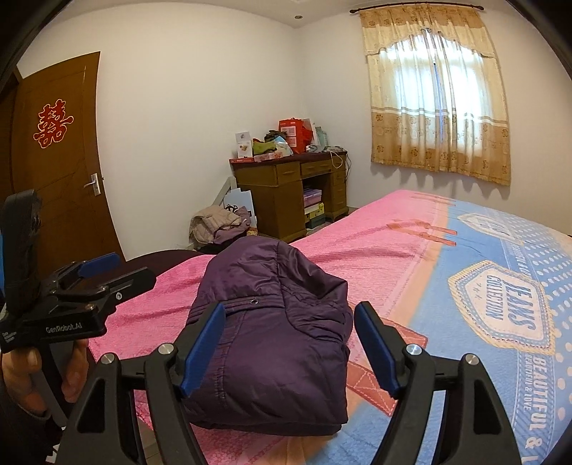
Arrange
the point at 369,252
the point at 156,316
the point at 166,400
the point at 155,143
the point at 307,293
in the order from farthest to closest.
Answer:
1. the point at 155,143
2. the point at 369,252
3. the point at 156,316
4. the point at 307,293
5. the point at 166,400

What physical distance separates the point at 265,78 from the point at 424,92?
5.393 ft

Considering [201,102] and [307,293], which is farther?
[201,102]

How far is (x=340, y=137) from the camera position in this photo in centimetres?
227.8

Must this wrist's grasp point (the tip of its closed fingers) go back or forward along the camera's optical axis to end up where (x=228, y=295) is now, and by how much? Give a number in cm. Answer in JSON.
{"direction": "forward", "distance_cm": 15.7}

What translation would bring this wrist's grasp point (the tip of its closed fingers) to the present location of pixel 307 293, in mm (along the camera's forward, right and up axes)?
(149, 23, -26)

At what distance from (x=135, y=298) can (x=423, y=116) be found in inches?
94.41

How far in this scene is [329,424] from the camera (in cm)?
14.6

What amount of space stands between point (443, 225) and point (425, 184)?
4.786 feet

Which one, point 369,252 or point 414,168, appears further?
point 414,168

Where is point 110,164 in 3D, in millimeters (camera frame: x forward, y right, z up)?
(1139, -1309, 591)

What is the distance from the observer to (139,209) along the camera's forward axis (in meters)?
1.42

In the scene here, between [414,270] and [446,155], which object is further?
[446,155]

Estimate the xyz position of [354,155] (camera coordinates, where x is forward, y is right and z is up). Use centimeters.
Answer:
(225.9, 75.2, 100.9)

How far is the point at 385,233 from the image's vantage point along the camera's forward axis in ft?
2.18

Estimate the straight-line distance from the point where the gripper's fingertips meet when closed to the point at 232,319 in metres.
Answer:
0.14

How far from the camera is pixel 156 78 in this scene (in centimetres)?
113.1

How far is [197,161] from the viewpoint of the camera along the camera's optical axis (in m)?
1.68

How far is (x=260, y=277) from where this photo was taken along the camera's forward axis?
0.980 ft

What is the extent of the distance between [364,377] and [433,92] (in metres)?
2.31

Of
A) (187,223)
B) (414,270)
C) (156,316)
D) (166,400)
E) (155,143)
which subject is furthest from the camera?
(187,223)

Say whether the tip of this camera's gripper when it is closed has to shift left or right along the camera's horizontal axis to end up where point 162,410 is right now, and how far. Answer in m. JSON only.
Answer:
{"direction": "left", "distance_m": 0.040}

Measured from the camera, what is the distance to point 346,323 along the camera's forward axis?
0.778ft

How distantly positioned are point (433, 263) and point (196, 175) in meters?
1.81

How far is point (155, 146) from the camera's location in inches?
53.75

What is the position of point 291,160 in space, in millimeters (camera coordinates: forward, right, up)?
(1706, 24, 683)

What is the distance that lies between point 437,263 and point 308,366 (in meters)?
0.52
